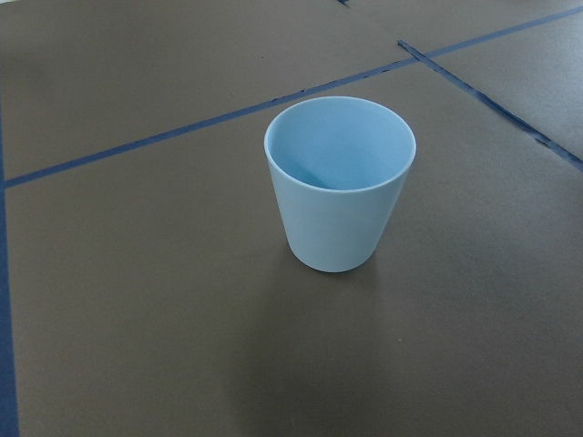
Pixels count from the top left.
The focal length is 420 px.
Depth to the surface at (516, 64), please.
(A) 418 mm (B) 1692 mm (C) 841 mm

A

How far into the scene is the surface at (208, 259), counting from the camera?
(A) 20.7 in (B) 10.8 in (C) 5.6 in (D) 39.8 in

B

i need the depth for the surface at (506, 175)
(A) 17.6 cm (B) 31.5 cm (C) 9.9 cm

B

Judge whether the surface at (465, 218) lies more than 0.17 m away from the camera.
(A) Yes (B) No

A

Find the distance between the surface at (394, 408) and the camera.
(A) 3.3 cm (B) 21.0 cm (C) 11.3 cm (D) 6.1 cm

B

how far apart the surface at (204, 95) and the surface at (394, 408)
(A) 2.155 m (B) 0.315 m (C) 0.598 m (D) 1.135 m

B

